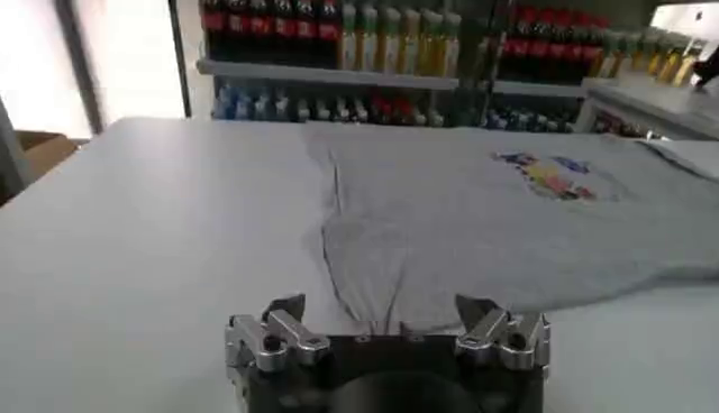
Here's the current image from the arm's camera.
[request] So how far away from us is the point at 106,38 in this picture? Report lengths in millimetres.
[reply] Depth: 1680 mm.
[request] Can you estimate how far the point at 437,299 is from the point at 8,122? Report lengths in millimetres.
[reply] About 1102 mm.
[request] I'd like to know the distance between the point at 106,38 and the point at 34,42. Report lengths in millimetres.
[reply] Close to 303 mm.
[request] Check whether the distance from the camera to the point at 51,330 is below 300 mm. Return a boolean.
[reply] true
